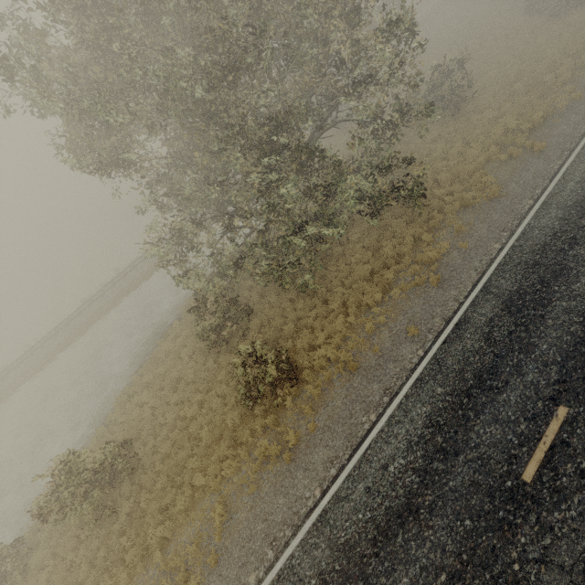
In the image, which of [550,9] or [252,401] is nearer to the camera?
[252,401]

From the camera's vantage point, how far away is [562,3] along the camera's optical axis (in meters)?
23.3

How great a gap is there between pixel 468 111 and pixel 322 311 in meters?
19.0

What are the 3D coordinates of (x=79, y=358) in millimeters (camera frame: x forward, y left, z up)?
(25391, 18448, -5753)

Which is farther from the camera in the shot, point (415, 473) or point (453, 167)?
point (453, 167)

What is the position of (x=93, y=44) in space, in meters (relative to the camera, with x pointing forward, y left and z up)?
(9.76, 6.63, 8.28)

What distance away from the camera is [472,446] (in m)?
8.07

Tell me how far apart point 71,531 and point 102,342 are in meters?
15.6

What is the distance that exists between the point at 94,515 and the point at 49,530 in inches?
130

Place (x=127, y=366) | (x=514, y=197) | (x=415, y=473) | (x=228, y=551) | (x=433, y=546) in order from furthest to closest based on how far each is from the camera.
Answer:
(x=127, y=366) > (x=514, y=197) > (x=228, y=551) > (x=415, y=473) > (x=433, y=546)

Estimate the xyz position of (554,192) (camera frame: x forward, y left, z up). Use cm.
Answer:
(1259, -1128, 431)

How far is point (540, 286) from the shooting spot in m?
10.1

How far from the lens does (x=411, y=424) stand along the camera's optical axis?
9195mm

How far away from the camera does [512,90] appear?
2016 cm

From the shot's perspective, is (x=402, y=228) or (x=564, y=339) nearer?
(x=564, y=339)

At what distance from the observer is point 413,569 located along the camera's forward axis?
23.1ft

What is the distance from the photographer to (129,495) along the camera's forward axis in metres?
12.9

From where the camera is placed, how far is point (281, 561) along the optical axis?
8.47 meters

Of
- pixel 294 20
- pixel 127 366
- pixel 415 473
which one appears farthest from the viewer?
pixel 127 366

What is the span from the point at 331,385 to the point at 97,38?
14066 millimetres
